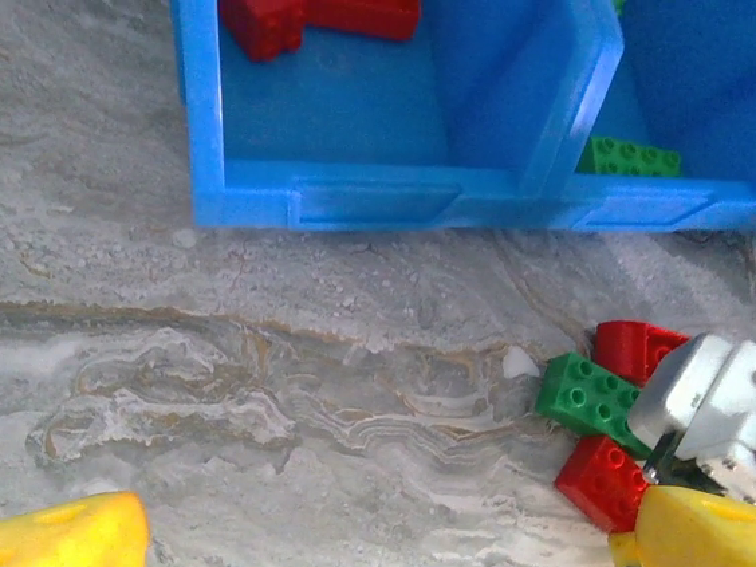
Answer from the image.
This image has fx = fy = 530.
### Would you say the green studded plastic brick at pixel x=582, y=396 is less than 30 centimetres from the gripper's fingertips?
yep

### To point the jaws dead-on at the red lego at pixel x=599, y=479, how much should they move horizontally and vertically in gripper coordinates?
right 10.3 centimetres / down 10.7 centimetres

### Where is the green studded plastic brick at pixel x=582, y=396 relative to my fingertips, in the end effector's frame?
right 9.6 centimetres / down 7.3 centimetres / forward 15.1 centimetres

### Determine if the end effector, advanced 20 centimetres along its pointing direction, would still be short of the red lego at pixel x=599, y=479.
nope

